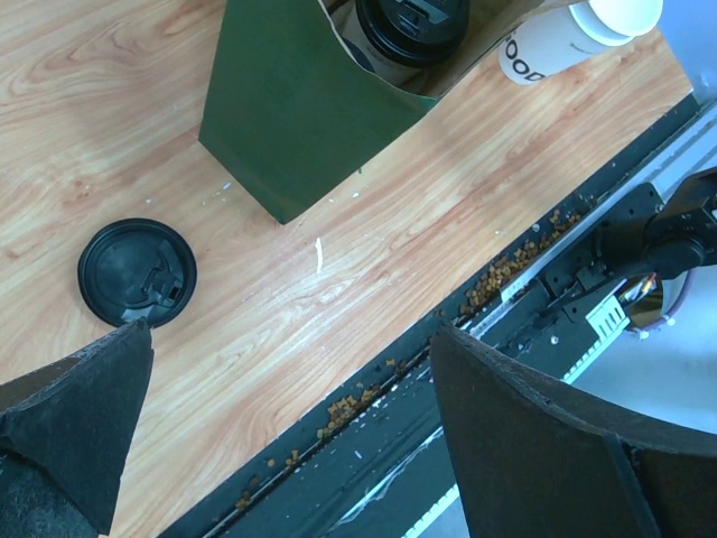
If the hand keeps moving straight where it points, how far until the fingertips are level with the black lid in metres?
0.171

Sideways adjustment for the black lid in metres? Positive means right.
-0.129

